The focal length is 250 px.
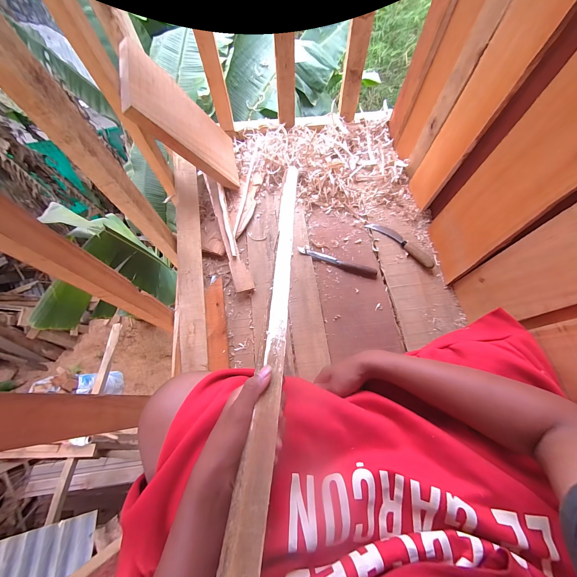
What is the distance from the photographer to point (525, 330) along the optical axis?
0.432 m

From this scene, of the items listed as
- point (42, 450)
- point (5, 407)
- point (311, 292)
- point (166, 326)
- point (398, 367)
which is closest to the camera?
point (5, 407)

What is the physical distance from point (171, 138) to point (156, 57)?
132.7 centimetres

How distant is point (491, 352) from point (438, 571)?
12.15 inches

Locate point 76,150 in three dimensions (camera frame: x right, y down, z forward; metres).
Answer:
(-0.334, -0.216, 0.391)

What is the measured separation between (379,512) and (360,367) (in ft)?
0.627

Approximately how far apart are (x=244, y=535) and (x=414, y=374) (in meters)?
0.307

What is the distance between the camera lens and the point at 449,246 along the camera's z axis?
622 millimetres

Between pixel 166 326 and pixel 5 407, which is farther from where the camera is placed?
pixel 166 326

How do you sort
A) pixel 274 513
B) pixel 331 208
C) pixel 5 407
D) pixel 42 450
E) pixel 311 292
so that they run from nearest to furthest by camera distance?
pixel 5 407
pixel 274 513
pixel 311 292
pixel 331 208
pixel 42 450

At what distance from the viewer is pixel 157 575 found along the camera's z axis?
27.9cm

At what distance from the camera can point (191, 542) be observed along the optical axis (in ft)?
0.890

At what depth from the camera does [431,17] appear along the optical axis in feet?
1.923

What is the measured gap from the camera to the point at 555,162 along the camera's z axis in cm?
38.3

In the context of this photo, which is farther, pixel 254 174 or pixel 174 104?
pixel 254 174

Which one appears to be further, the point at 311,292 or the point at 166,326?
the point at 311,292

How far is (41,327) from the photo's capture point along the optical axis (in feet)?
2.133

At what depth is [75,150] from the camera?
15.39 inches

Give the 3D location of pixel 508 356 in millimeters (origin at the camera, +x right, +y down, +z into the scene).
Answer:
(361, 112, 408)

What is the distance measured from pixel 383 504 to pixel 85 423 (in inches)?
16.36

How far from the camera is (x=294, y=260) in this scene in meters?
0.687

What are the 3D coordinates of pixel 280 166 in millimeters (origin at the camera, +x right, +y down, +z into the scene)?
(-25, -376, 767)

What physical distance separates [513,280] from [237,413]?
0.545 m
